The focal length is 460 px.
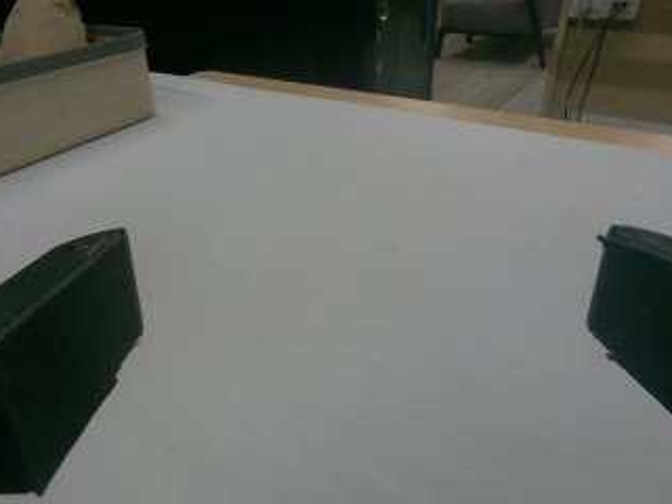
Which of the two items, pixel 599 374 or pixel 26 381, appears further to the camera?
pixel 599 374

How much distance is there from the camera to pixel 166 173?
40.3 cm

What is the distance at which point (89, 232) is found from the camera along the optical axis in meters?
0.327

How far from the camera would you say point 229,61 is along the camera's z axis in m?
1.369

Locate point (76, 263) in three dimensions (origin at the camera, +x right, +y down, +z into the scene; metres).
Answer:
(-0.043, 0.002, 0.074)

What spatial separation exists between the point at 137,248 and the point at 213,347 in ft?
0.385

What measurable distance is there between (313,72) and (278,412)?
147.2 centimetres

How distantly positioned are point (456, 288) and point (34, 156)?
0.412 meters

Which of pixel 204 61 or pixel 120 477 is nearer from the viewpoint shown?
pixel 120 477

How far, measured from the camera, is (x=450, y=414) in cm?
18.8

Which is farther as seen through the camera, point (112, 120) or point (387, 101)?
point (387, 101)

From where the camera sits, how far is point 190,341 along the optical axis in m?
0.233

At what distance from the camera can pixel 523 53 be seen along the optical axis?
3336 millimetres

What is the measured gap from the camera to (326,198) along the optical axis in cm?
34.9

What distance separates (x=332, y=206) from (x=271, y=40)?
124.0cm

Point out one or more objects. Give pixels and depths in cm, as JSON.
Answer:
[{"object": "tray", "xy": [13, 116], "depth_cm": 40.1}]

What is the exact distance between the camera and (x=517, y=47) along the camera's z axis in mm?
3512

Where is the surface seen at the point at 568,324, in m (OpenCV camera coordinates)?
(0.114, 0.036, 0.226)
